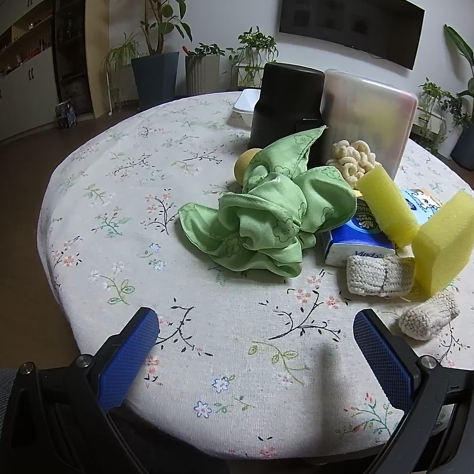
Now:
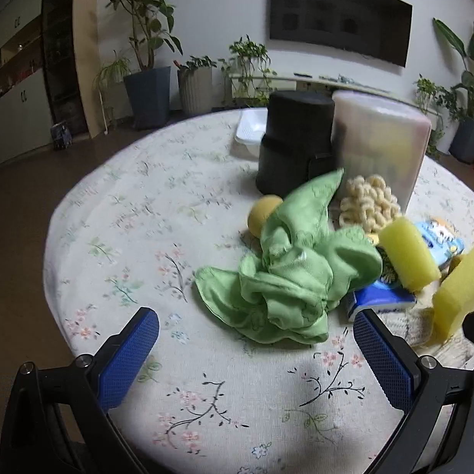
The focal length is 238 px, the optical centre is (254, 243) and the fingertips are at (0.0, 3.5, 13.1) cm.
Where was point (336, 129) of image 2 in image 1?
[325, 99]
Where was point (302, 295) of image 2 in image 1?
[273, 209]
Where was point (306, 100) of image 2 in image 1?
[298, 70]
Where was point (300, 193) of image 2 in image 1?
[282, 140]
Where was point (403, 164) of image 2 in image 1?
[388, 133]
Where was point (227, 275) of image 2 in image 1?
[209, 212]
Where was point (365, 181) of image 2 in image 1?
[349, 144]
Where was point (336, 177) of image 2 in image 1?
[318, 130]
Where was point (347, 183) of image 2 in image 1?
[333, 146]
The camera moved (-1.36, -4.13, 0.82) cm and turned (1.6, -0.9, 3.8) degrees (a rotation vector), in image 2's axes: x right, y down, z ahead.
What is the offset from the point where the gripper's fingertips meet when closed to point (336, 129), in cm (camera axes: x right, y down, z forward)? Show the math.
Same point in image 1: (325, 99)
Lens distortion: too large to triangulate
Estimated depth ≈ 22.1 cm
Right of the camera ≈ 8.6 cm
Down from the camera ≈ -12.0 cm
From the fingertips = (right, down, depth) - fingertips = (8.6, -12.0, 22.1) - (0.0, 3.5, 13.1) = (8.6, -15.5, 9.0) cm
If I closed now, would that point be between the fingertips? no
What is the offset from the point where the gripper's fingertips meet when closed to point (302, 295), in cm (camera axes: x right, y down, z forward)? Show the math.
Same point in image 1: (273, 209)
Lens distortion: small
Corrected for the turn = (273, 209) rotated by (-1.6, 0.9, -3.8) degrees = (275, 214)
Shift in y = 214 - 295 = -81 px
Pixels from centre = 214 - 243 = -29 px
Depth = (focal length * move down - pixels from centre * move ahead) / shift = (238 * (-4.13) - (-29) * 0.82) / (-81) = (-982.94 - (-23.78)) / (-81) = -959.16 / (-81) = 11.8 cm
Right of the camera = (x - centre x) * depth / focal length = (302 - 254) * 11.8 / 238 = 2.4 cm
Down from the camera = (y - centre y) * depth / focal length = (295 - 243) * 11.8 / 238 = 2.6 cm
From the fingertips = (right, down, depth) - fingertips = (2.4, 2.6, 11.8) - (0.0, 3.5, 13.1) = (2.4, -0.9, -1.3) cm
If I closed now, would that point be between the fingertips? maybe
